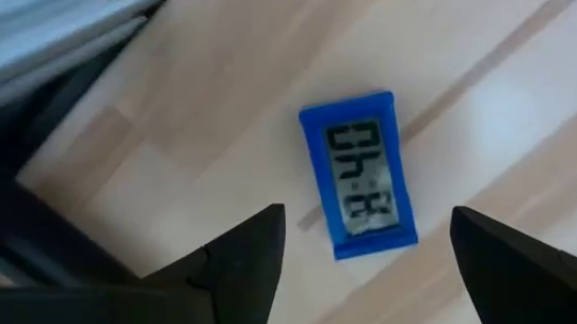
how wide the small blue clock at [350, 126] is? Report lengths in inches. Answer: Something like 1.3 in.
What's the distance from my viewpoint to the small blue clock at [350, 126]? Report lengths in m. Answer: It's roughly 0.133 m from the lens.
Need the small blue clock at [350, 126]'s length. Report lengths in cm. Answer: I'd put the small blue clock at [350, 126] at 6.4 cm.
